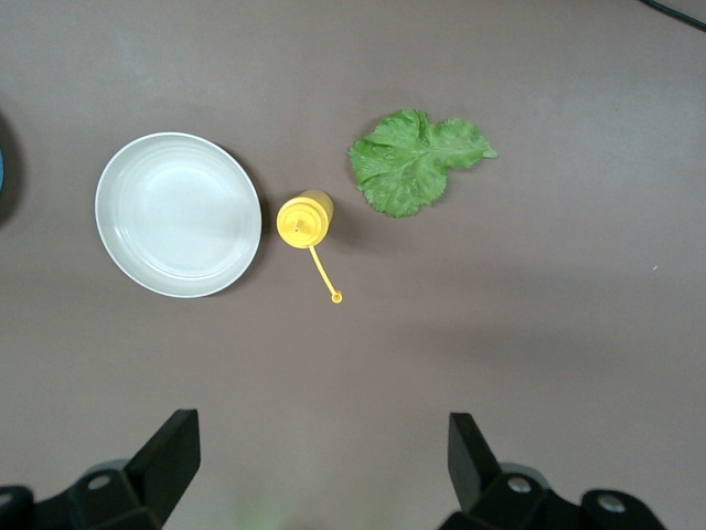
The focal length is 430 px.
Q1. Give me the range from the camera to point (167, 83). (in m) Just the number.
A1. 0.492

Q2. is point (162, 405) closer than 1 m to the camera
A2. yes

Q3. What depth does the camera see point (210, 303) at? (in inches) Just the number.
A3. 22.0

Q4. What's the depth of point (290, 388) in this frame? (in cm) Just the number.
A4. 58.8

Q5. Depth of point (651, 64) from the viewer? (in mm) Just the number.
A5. 488

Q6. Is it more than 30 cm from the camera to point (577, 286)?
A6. yes

